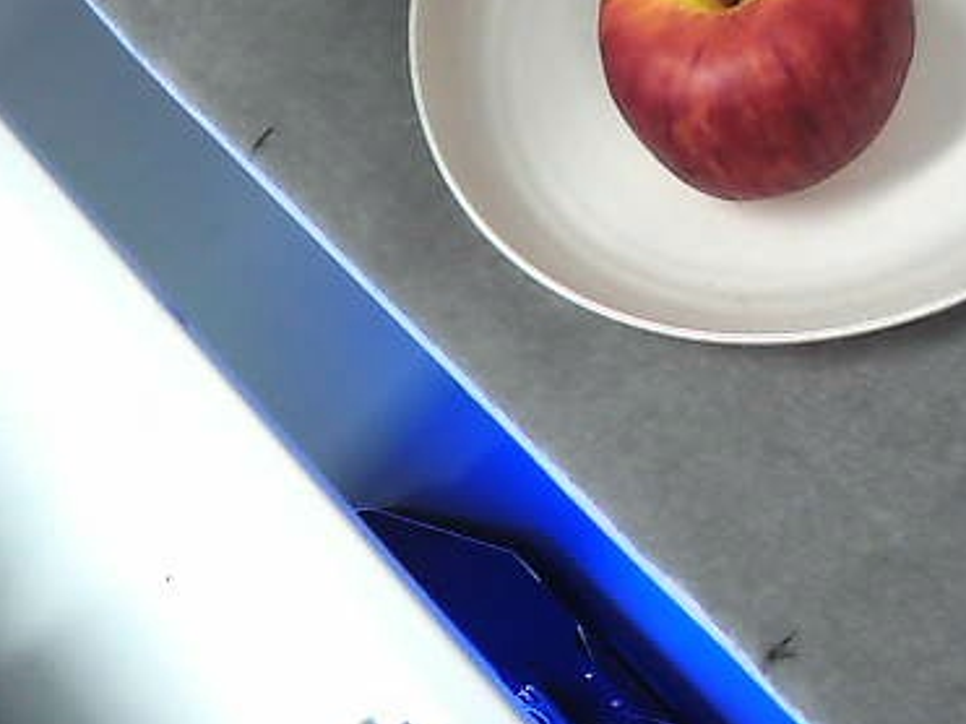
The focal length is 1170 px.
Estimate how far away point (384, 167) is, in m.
0.352
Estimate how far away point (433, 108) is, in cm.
33.1
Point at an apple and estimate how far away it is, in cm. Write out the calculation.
Position in the image: (759, 29)
Edge pixels: (602, 55), (910, 55)
Size in the image = 910 - 602 = 308 px
True size ≈ 6.7 cm
Distance from the camera = focal length × true size / size in the image = 1170 × 6.7 / 308 = 25.5 cm
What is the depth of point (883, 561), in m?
0.286
